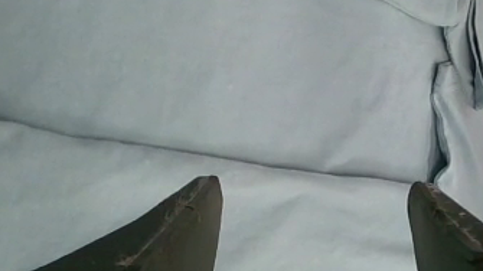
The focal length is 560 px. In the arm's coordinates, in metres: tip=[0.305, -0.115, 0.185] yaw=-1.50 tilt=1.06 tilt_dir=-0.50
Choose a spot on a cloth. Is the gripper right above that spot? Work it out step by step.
Cloth: pixel (116, 7)
Going straight down, the gripper lands at: (69, 147)
Gap right in the picture ~ 0.024 m
Gap up in the picture ~ 0.069 m
Picture right, in the arm's axes = (cos(yaw), sin(yaw)) = (cos(-1.50), sin(-1.50)) = (0.071, -0.997)
Picture up, in the arm's axes = (-sin(yaw), cos(yaw)) = (0.997, 0.071)
Move = gap right * picture right + gap up * picture up = 0.024 * (0.071, -0.997) + 0.069 * (0.997, 0.071) = (0.070, -0.019) m
Target = tip + move = (0.305, -0.115) + (0.070, -0.019) = (0.375, -0.134) m
Distance to move = sqrt(0.070**2 + (-0.019)**2) = 0.073 m
Lined up (within 0.02 m)? 0.073 >= 0.02, so no
